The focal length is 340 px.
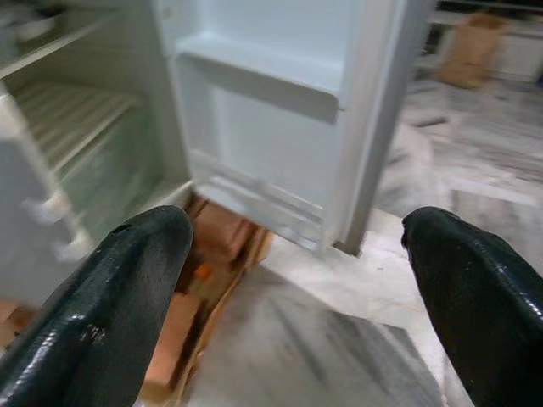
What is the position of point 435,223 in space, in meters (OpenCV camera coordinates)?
(0.042, 0.006, 0.089)

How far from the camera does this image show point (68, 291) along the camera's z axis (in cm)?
6.1

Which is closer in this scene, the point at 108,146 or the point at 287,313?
the point at 108,146

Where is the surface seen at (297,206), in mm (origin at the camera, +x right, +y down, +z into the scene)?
(49, 14, 664)

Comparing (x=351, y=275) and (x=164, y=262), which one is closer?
(x=164, y=262)

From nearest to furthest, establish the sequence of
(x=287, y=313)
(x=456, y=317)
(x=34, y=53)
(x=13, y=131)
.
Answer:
(x=456, y=317) → (x=13, y=131) → (x=34, y=53) → (x=287, y=313)

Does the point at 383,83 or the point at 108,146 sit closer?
the point at 383,83

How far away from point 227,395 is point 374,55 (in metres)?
0.793

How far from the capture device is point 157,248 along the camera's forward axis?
0.082 m

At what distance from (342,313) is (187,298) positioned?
1.392ft

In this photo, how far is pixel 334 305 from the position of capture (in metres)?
0.974

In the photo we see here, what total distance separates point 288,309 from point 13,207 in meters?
0.713

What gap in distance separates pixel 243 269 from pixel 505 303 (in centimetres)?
96.3

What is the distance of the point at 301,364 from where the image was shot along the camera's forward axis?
0.871 meters

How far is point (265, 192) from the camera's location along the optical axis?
72.0cm

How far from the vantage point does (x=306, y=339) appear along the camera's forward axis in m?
0.908

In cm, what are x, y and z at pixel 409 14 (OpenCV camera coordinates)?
(17.0, -22.9, 42.6)

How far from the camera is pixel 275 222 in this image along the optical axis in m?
0.739

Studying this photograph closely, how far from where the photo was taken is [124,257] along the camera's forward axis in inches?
2.74

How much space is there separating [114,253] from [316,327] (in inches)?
36.83

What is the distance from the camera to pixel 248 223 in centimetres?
104.0

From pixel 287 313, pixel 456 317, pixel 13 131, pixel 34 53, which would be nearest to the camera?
pixel 456 317

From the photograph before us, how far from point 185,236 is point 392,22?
44.1cm
